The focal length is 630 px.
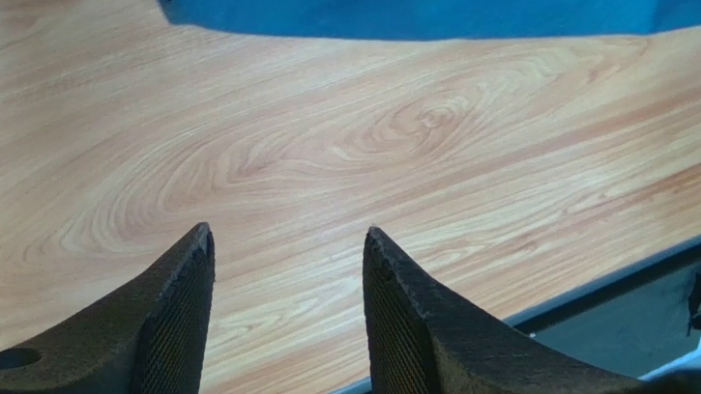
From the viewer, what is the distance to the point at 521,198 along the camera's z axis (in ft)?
1.09

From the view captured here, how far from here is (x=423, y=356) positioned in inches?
3.17

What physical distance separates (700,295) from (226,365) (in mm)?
341

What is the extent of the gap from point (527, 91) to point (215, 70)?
14.5 centimetres

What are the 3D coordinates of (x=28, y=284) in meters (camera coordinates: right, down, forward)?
(-0.126, 0.034, 0.236)

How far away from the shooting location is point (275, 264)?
0.29 metres

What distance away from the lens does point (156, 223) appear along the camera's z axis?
24.4 cm

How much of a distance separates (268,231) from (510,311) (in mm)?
188

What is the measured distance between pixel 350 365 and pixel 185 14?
23.7 cm

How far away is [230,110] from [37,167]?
7.1cm

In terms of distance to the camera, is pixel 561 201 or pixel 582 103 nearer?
pixel 582 103

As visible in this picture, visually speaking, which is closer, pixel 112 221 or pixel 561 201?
pixel 112 221

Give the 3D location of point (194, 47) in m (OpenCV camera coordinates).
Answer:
(-0.053, -0.051, 0.207)

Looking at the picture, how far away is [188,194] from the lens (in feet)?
0.80

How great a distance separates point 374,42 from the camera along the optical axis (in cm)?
23.7

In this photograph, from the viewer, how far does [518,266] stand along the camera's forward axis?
0.37 m

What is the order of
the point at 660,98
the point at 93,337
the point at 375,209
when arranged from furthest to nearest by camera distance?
1. the point at 660,98
2. the point at 375,209
3. the point at 93,337

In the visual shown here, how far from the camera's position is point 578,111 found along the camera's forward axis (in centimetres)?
31.0

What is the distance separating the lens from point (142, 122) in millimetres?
215

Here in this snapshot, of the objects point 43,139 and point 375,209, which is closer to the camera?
point 43,139

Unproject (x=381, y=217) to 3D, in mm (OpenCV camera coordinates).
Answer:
(13, 9, 297)

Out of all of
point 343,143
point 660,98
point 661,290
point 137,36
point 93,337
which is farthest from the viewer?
point 661,290

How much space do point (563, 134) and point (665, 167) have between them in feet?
0.30
